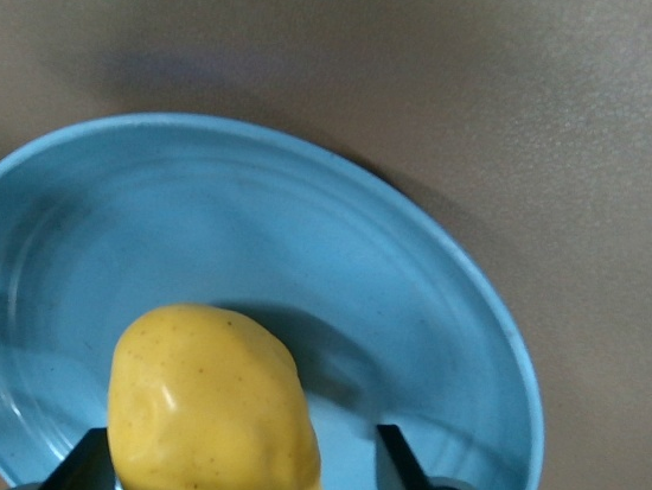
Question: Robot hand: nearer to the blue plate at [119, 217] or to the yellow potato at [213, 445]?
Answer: The yellow potato.

